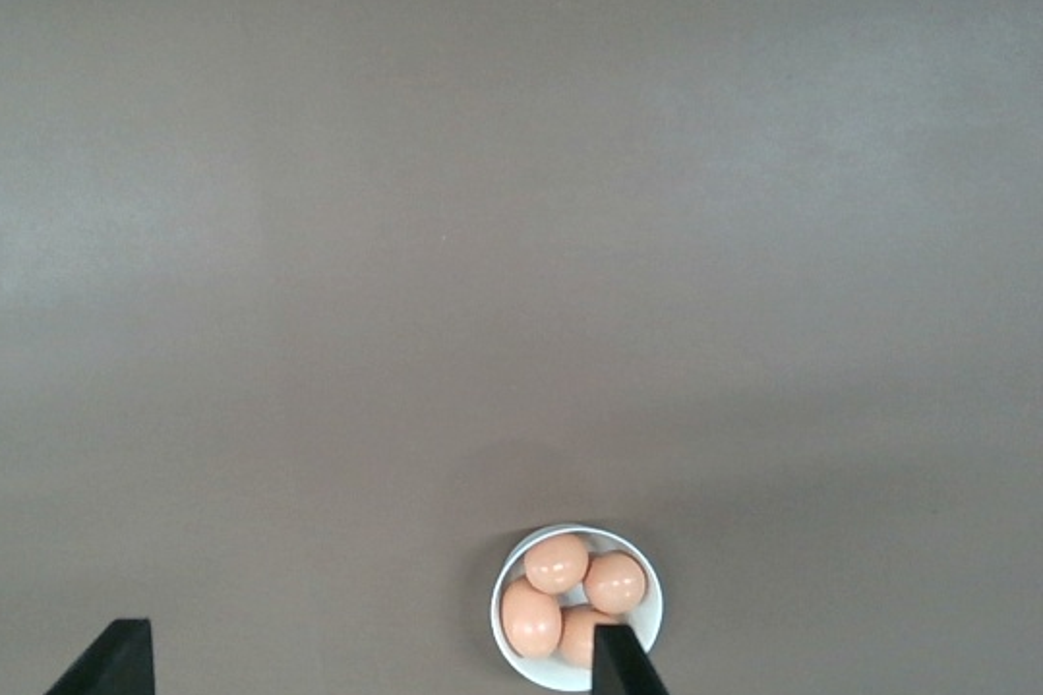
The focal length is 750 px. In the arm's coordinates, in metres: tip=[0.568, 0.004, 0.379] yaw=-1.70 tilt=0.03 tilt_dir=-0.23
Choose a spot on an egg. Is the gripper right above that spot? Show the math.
Egg: at (529, 610)
Going straight down, the gripper lands at: (406, 405)
Gap right in the picture ≈ 0.082 m
Gap up in the picture ≈ -0.138 m
Picture right, in the arm's axes = (cos(yaw), sin(yaw)) = (cos(-1.70), sin(-1.70)) = (-0.129, -0.992)
Picture up, in the arm's axes = (-sin(yaw), cos(yaw)) = (0.992, -0.129)
Move = gap right × picture right + gap up × picture up = 0.082 × (-0.129, -0.992) + (-0.138) × (0.992, -0.129) = (-0.147, -0.064) m
Target = tip + move = (0.568, 0.004) + (-0.147, -0.064) = (0.421, -0.060) m
Distance to move = √((-0.147)² + (-0.064)²) = 0.160 m
Lined up (within 0.02 m)? 0.160 ≥ 0.02, so no
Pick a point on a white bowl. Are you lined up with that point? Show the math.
White bowl: at (550, 672)
Going straight down, the gripper lands at: (406, 405)
Gap right in the picture ≈ 0.097 m
Gap up in the picture ≈ -0.183 m
Picture right, in the arm's axes = (cos(yaw), sin(yaw)) = (cos(-1.70), sin(-1.70)) = (-0.129, -0.992)
Picture up, in the arm's axes = (-sin(yaw), cos(yaw)) = (0.992, -0.129)
Move = gap right × picture right + gap up × picture up = 0.097 × (-0.129, -0.992) + (-0.183) × (0.992, -0.129) = (-0.194, -0.073) m
Target = tip + move = (0.568, 0.004) + (-0.194, -0.073) = (0.374, -0.069) m
Distance to move = √((-0.194)² + (-0.073)²) = 0.207 m
Lined up (within 0.02 m)? 0.207 ≥ 0.02, so no
